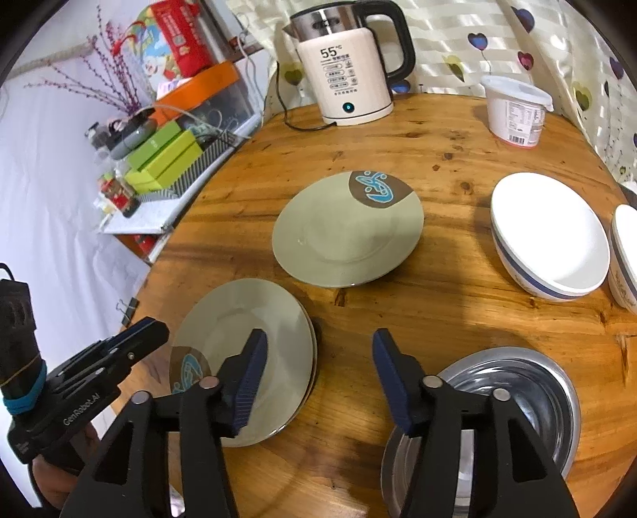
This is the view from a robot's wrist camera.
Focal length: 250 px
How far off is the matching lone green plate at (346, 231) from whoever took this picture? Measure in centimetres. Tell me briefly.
Depth: 23.8 cm.
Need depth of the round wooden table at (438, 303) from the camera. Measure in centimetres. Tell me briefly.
Approximately 17.6 cm.
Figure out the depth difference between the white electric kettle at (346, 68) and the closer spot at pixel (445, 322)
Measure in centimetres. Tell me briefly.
12.8 cm behind.
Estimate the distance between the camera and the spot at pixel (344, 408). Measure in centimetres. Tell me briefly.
That's 15.7 cm.
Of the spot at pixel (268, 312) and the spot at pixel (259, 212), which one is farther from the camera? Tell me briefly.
It's the spot at pixel (259, 212).
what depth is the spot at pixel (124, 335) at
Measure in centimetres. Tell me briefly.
Somewhere near 15.4 cm.
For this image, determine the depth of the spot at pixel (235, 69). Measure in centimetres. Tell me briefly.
51.5 cm, roughly.
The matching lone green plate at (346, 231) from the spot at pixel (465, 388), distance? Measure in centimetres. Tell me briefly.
It comes to 17.5 cm.
